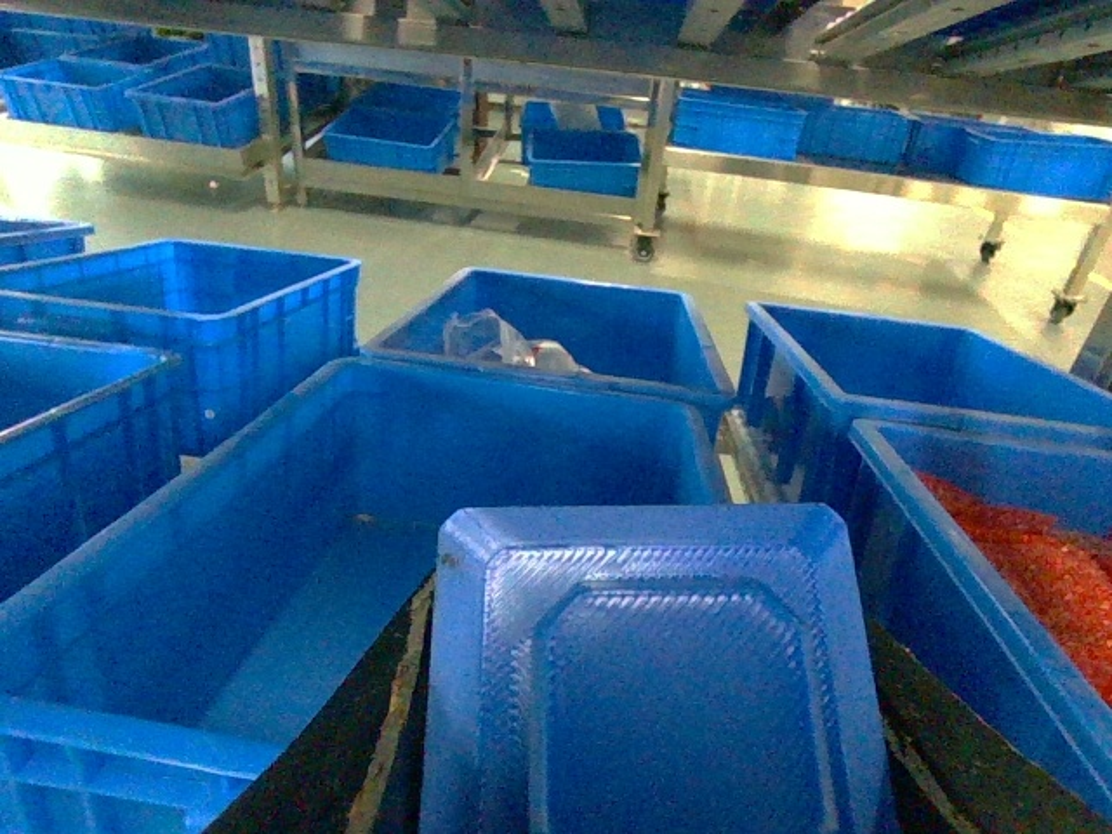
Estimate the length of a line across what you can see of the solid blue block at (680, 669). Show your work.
Actual size ≈ 4.2 cm
Opposite edges: (431, 669), (869, 669)
Apparent size = 869 - 431 = 438 px
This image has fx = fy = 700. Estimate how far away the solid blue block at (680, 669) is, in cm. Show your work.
Depth = focal length × actual size / apparent size = 700 × 4.2 / 438 = 6.7 cm
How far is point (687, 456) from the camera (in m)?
0.542
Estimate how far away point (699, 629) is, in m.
0.067
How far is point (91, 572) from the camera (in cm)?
30.9
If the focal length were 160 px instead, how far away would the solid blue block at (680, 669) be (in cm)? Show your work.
Depth = focal length × actual size / apparent size = 160 × 4.2 / 438 = 1.5 cm
